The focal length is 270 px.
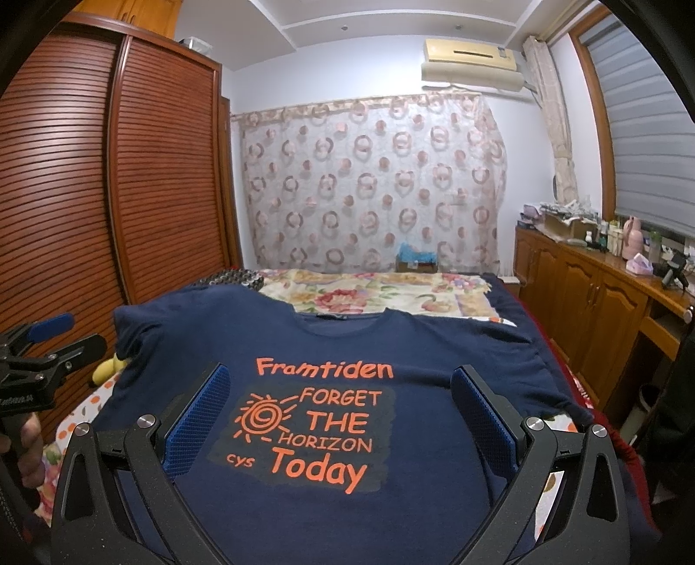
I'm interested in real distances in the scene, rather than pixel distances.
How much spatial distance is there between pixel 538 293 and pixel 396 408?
1885 mm

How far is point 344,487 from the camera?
0.606 feet

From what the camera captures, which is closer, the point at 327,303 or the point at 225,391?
the point at 225,391

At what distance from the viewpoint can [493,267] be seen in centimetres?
200.5

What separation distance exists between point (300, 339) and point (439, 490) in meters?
0.312

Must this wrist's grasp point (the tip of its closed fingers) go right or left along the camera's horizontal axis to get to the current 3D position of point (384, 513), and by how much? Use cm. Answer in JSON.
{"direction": "right", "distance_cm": 3.5}

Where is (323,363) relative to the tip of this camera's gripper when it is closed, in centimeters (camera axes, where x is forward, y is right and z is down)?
(23.4, -2.3, 6.8)

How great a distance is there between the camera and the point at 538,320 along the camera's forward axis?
5.048 feet

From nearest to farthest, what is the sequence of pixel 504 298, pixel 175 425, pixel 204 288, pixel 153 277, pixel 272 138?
pixel 175 425, pixel 204 288, pixel 153 277, pixel 504 298, pixel 272 138

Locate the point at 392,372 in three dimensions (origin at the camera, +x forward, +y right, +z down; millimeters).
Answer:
(326, 67, 106)

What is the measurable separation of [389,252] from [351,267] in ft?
1.137

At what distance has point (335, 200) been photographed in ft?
6.983

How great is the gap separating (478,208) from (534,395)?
2.018m

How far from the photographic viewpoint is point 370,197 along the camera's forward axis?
2.072 m

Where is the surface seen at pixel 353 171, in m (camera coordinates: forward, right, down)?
(2.026, 0.112, -0.944)

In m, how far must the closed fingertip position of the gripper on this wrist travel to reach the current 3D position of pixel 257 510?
0.170

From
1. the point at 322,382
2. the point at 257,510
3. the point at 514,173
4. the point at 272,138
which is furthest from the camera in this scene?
the point at 272,138

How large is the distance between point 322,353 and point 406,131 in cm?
204.4

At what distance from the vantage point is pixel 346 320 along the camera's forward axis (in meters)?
0.480

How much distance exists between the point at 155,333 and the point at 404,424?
1.132 feet

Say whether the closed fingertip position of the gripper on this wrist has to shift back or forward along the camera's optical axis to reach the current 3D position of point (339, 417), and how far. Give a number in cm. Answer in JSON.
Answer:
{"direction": "forward", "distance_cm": 13.8}

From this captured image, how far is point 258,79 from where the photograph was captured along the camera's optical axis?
1.857 metres

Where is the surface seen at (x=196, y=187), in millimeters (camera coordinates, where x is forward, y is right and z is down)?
(1133, -710, -506)

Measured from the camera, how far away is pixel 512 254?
1954mm

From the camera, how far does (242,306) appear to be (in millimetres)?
452

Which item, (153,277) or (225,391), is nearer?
(225,391)

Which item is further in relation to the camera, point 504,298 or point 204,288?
point 504,298
